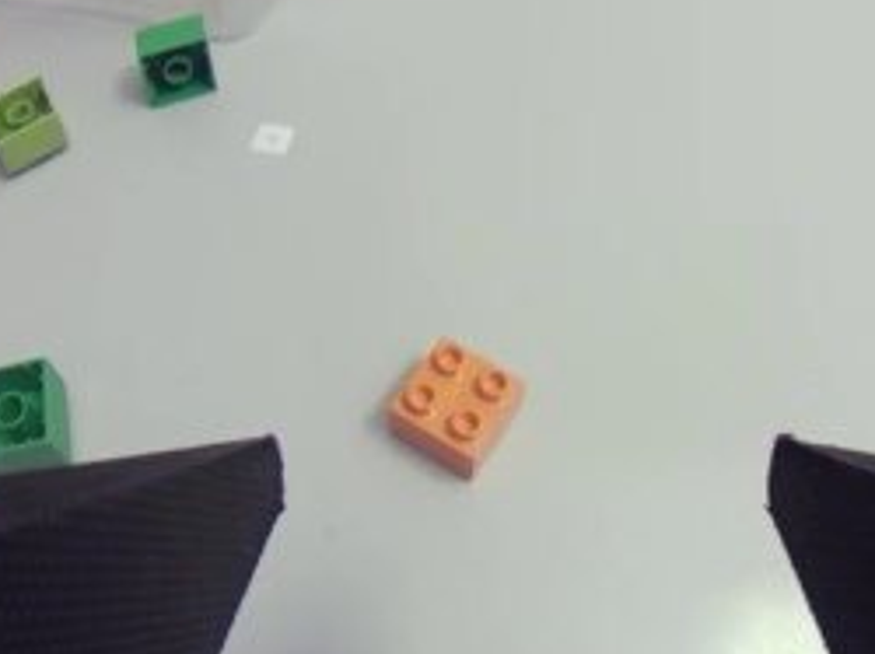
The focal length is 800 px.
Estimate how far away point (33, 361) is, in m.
0.222
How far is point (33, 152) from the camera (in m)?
0.289
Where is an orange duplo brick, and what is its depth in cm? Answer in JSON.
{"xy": [453, 403], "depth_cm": 24.0}
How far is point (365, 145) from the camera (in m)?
0.322
